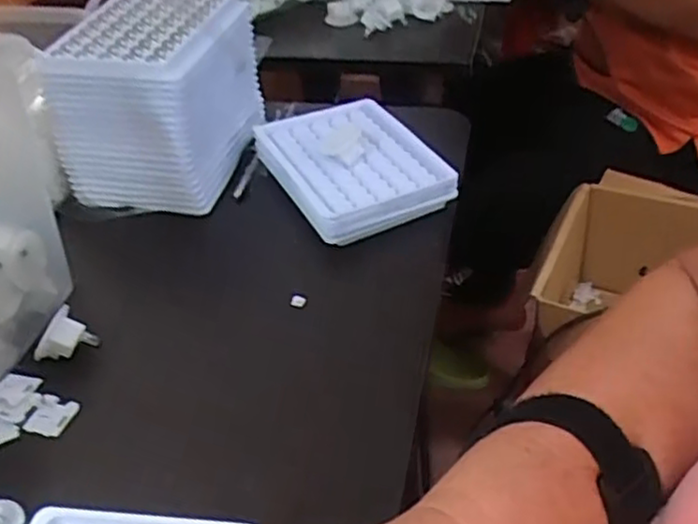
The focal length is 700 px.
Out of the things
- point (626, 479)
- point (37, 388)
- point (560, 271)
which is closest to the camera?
point (626, 479)

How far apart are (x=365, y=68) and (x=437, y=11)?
0.303 feet

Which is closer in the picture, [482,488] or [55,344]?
[482,488]

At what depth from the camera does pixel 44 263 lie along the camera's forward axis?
0.417 m

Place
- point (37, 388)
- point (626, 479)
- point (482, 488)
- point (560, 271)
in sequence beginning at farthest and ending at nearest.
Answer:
point (560, 271), point (37, 388), point (626, 479), point (482, 488)

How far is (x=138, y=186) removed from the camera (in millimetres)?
489

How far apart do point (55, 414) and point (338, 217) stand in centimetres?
18.9

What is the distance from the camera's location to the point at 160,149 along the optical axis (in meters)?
0.464

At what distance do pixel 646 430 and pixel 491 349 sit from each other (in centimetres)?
103.3

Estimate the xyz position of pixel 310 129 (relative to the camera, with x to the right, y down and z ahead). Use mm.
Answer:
(-26, -93, 515)

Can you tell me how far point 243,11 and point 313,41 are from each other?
0.817 feet

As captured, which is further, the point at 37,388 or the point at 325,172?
the point at 325,172

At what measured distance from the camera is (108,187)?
0.496m

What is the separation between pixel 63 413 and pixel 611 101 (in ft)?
2.222

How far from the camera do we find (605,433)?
248 mm

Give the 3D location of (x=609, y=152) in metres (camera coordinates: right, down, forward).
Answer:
(0.342, -0.144, 0.898)

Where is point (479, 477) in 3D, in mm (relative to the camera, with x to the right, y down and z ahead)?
(42, 70, 217)

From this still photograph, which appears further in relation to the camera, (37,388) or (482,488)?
(37,388)

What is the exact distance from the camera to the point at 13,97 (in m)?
0.470

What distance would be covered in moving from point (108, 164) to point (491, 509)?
36.9 cm

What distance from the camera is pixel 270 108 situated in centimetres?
57.9

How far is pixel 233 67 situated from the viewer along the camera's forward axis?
1.568 feet

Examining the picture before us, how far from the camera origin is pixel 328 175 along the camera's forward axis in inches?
18.45
